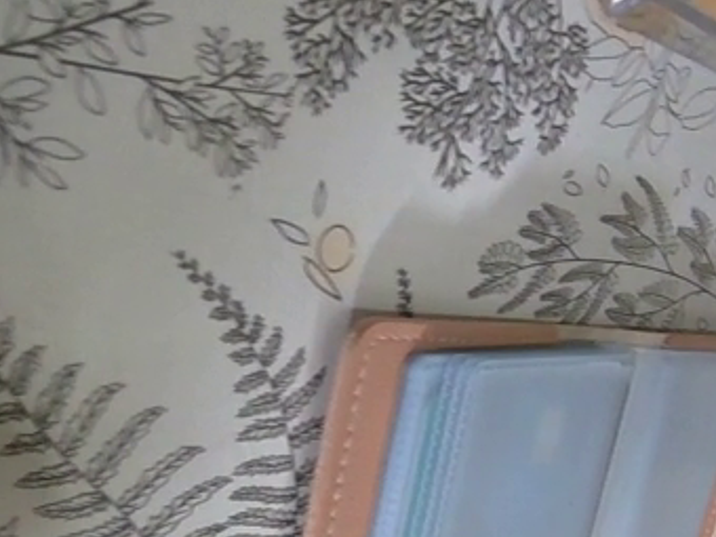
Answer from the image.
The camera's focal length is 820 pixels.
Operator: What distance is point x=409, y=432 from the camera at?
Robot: roughly 5.3 in
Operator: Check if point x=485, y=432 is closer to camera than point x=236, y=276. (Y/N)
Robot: N
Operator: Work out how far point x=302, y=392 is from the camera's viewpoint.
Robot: roughly 5.0 in
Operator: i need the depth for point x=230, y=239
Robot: roughly 4.4 in
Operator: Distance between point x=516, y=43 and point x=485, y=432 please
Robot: roughly 2.6 in
